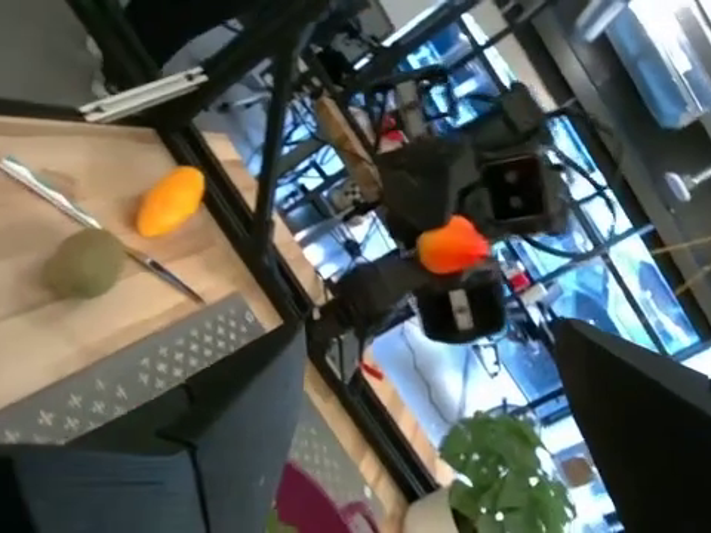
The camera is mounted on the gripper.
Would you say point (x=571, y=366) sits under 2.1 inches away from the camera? No
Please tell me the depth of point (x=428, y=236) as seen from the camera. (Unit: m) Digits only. 0.239
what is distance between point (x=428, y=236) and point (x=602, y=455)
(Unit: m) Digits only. 0.162
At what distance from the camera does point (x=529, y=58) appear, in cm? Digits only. 386.1
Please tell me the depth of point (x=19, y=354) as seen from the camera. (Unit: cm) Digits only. 36.9
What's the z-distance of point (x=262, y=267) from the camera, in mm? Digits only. 685
